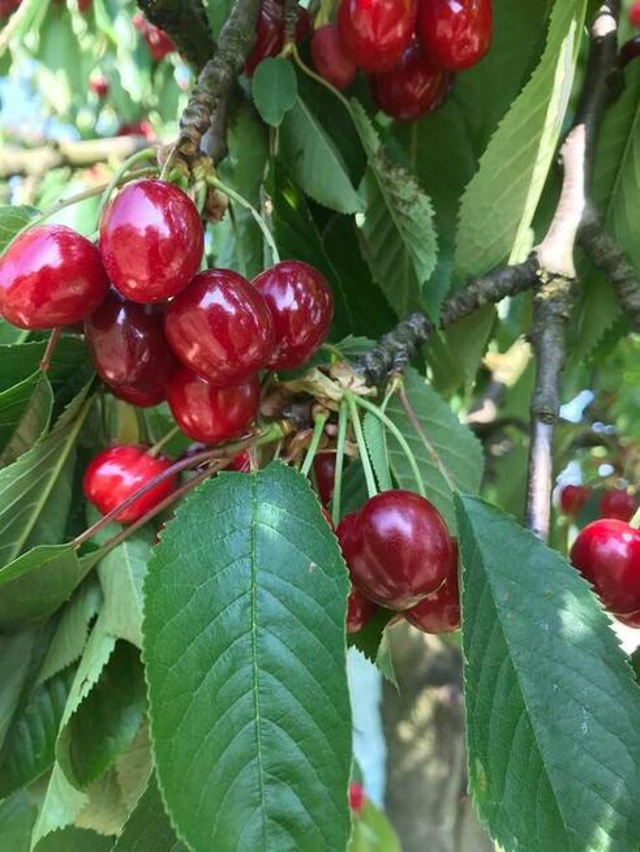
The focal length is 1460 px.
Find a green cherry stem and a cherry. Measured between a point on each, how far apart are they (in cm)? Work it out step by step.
Green cherry stem: at (363, 447), depth ≈ 30.6 cm
Cherry: at (151, 240), depth ≈ 27.4 cm
Offset in the image plane ≈ 5.7 cm
Depth offset = 30.6 − 27.4 = 3.2 cm
Total distance = √(offset in the image plane² + depth offset²) = √(5.7² + 3.2²) = 6.5 cm
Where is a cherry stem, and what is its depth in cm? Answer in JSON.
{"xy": [339, 461], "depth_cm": 30.7}
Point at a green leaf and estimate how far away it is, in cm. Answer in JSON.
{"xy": [396, 226], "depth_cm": 37.7}
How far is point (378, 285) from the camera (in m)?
0.40
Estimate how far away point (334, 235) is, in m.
0.40
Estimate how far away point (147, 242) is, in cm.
27.4
